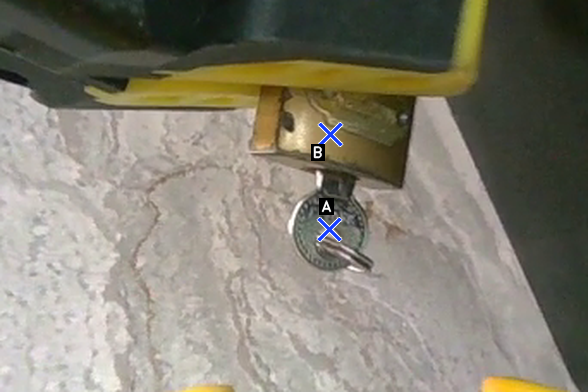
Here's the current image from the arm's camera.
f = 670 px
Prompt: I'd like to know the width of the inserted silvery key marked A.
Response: Best guess: 1.4 cm.

